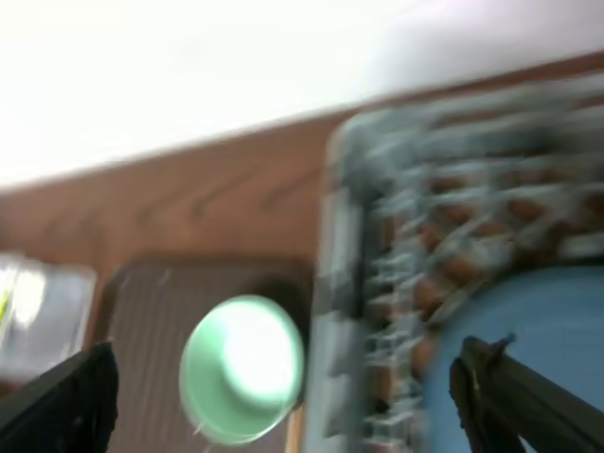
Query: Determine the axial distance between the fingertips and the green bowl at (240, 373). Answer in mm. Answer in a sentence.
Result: For the fingertips to be even with the green bowl, the arm must advance 244 millimeters.
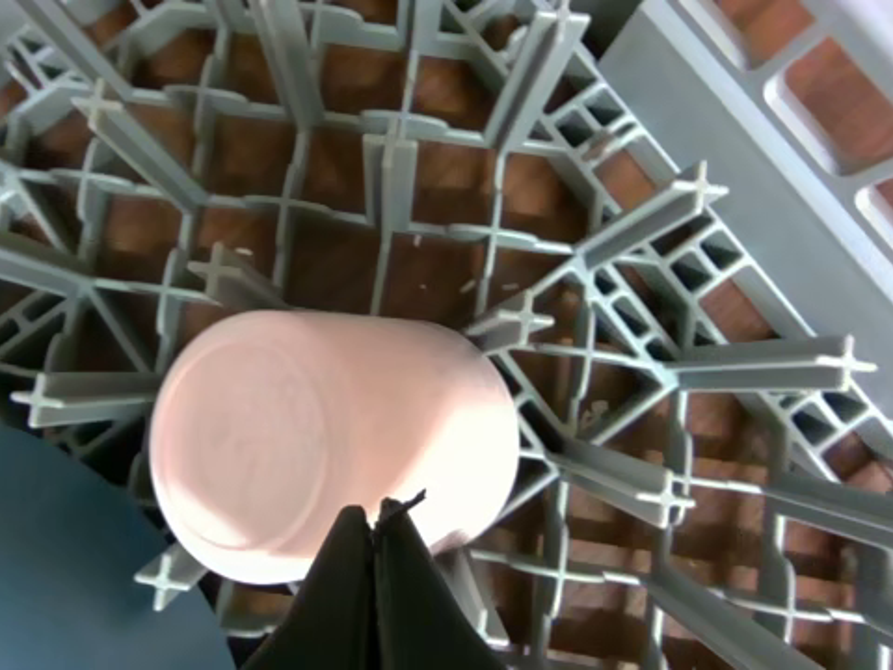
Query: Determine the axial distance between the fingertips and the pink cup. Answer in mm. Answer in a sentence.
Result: For the fingertips to be even with the pink cup, the arm must advance 25 millimeters.
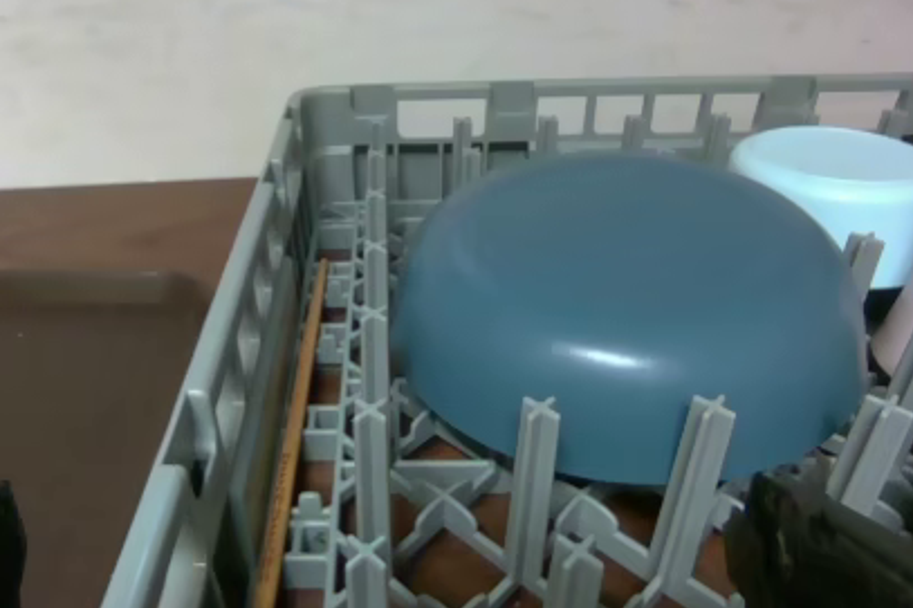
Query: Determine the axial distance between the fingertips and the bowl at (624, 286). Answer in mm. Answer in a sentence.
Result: For the fingertips to be even with the bowl at (624, 286), the arm must advance 171 millimeters.
